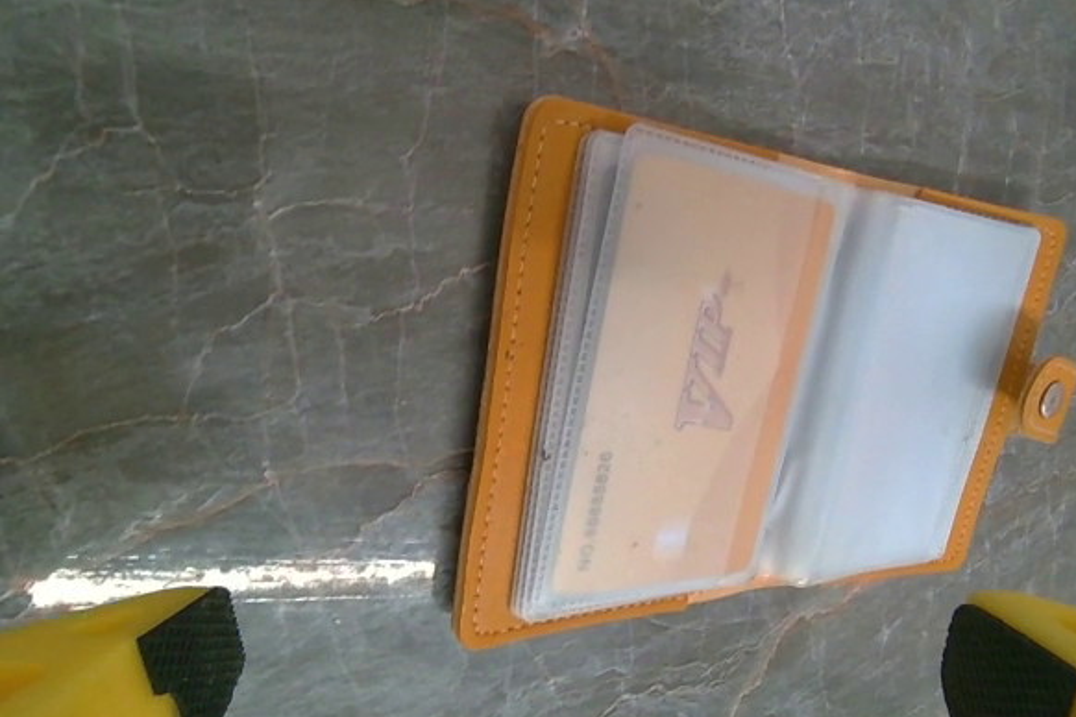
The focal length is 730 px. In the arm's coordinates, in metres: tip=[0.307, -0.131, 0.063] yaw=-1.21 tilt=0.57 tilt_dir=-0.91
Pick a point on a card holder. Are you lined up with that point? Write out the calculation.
Card holder: pixel (709, 510)
Spot straight below the gripper: (448, 471)
Gap right in the image ≈ 0.054 m
Gap up in the image ≈ -0.018 m
Image right, in the arm's axes = (cos(yaw), sin(yaw)) = (cos(-1.21), sin(-1.21)) = (0.353, -0.936)
Image up, in the arm's axes = (-sin(yaw), cos(yaw)) = (0.936, 0.353)
Move = gap right * image right + gap up * image up = 0.054 * (0.353, -0.936) + (-0.018) * (0.936, 0.353) = (0.002, -0.057) m
Goal = tip + move = (0.307, -0.131) + (0.002, -0.057) = (0.309, -0.188) m
Length of the move = sqrt(0.002^2 + (-0.057)^2) = 0.057 m
Lined up (within 0.02 m)? 0.057 >= 0.02, so no
